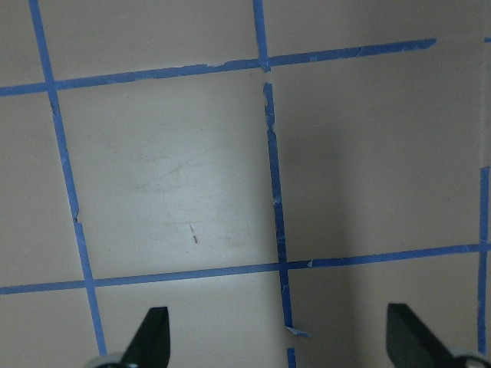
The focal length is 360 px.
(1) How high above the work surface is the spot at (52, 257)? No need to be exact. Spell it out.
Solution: Zero inches.
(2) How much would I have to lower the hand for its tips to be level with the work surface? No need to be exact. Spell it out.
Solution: Ten inches.
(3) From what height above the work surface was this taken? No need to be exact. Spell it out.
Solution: Sixteen inches.
